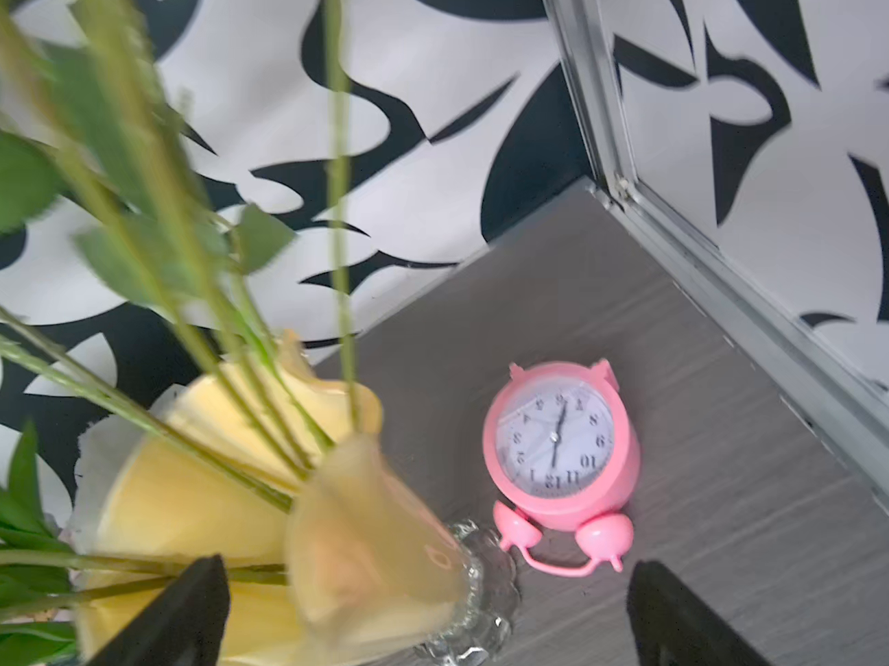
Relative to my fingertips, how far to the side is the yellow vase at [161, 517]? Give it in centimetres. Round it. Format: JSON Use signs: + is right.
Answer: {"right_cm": -13}
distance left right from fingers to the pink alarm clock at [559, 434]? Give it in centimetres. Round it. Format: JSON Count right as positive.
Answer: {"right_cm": 8}
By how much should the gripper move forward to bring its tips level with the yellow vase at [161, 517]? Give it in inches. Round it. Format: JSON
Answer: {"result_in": 3}
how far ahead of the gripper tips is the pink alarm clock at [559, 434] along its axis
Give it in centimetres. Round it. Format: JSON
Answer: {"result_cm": 20}
